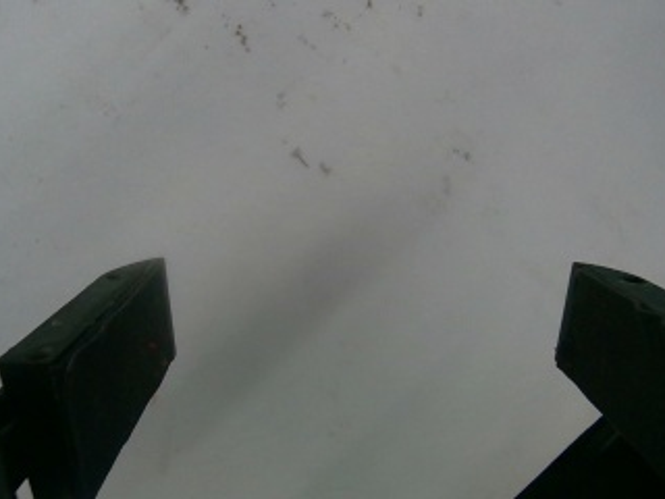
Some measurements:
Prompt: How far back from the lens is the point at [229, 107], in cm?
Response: 17.3

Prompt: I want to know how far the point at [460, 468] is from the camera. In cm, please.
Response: 21.2

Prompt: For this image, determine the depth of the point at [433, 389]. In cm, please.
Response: 20.5

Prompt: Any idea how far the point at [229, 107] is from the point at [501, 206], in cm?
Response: 12.4

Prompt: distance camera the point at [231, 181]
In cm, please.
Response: 17.6

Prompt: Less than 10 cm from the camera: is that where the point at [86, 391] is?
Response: Yes.

